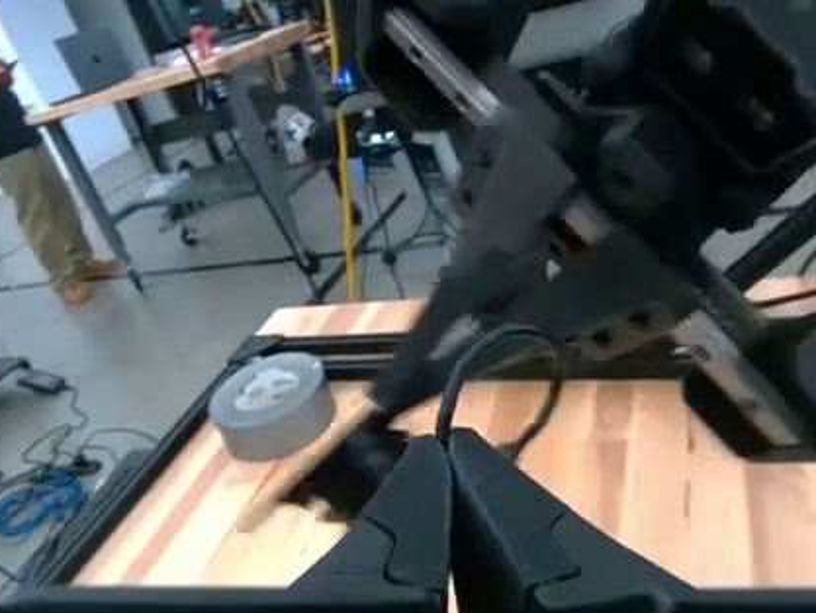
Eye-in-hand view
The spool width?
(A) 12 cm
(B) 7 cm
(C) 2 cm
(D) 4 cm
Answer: (A) 12 cm
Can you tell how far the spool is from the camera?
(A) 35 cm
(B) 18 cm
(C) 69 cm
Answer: (C) 69 cm
